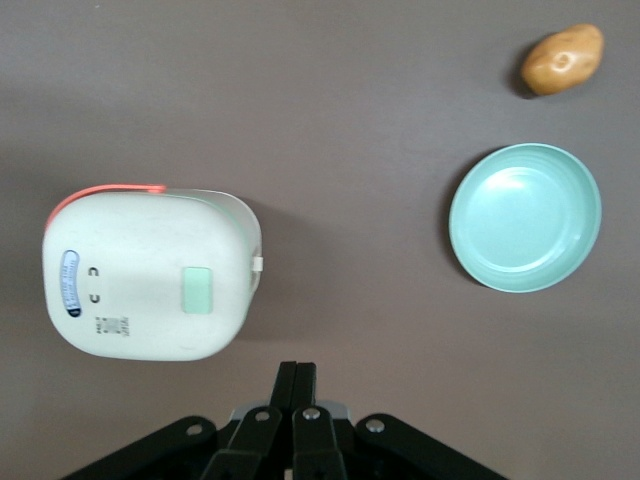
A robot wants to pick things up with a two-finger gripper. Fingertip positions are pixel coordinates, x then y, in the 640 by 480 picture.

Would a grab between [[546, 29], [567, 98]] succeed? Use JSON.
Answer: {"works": true}

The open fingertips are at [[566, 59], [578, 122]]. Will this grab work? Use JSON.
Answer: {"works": false, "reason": "finger_hits_object"}

